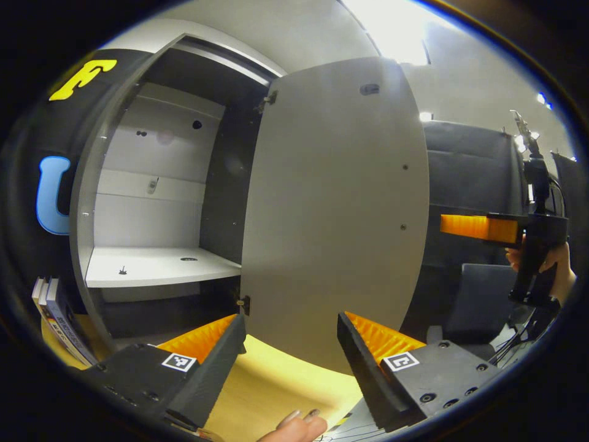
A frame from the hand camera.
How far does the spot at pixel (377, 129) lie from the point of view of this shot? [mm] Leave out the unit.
276
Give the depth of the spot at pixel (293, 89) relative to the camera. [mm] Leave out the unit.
397
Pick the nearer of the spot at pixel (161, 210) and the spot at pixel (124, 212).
spot at pixel (124, 212)
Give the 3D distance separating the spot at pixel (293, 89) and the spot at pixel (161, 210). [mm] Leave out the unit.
548
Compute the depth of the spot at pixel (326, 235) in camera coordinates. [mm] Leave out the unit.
323
